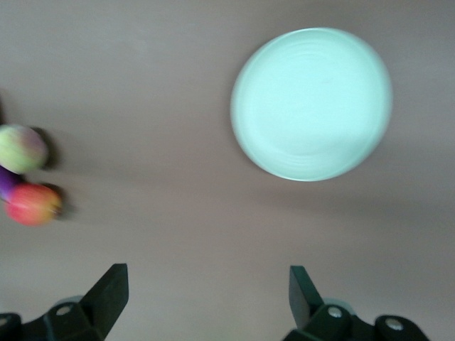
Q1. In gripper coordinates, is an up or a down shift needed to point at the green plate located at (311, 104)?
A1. Up.

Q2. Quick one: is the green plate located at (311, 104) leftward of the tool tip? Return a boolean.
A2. false

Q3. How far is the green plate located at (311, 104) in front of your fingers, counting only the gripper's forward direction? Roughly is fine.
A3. 0.28 m.

